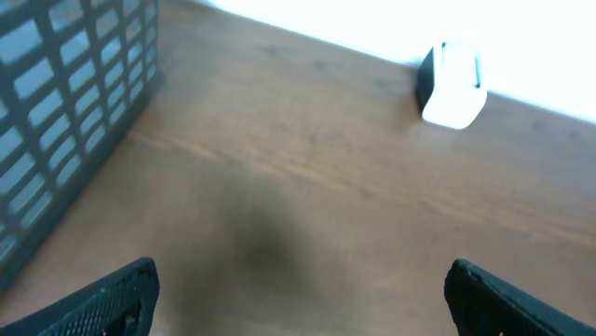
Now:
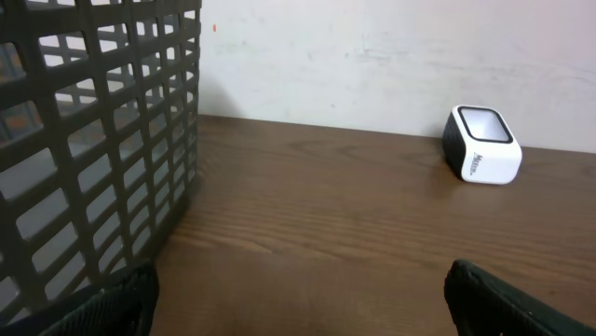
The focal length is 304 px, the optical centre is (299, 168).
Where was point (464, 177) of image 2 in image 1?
[424, 117]
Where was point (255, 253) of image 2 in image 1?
[211, 160]
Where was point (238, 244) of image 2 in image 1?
[195, 149]
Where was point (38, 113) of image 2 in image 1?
out of view
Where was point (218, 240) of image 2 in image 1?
[176, 142]
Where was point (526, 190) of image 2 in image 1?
[476, 136]
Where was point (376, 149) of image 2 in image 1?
[351, 69]
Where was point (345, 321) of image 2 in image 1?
[281, 230]
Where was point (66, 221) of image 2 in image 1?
[7, 127]
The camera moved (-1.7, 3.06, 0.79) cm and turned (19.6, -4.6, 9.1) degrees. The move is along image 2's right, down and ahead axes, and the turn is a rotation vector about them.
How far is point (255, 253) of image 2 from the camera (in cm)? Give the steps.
Match in image 1: (211, 160)
Lens distortion: small
With the camera's turn undone = (211, 160) rotated by (-19.6, 4.6, -9.1) degrees = (241, 279)
Shift in y = 279 - 253 = 26 px
Pixels from centre = 279 - 168 = 111 px
Depth = (focal length * move down - pixels from centre * move ahead) / shift = (304 * 3.06 - 111 * 0.79) / 26 = (930.24 - 87.69) / 26 = 842.55 / 26 = 32.4 cm
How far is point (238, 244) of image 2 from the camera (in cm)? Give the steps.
Match in image 1: (195, 149)
Lens distortion: small
With the camera's turn undone = (195, 149) rotated by (-19.6, 4.6, -9.1) degrees = (224, 270)
Shift in y = 270 - 244 = 26 px
Pixels from centre = 270 - 168 = 102 px
Depth = (focal length * move down - pixels from centre * move ahead) / shift = (304 * 3.06 - 102 * 0.79) / 26 = (930.24 - 80.58) / 26 = 849.66 / 26 = 32.7 cm
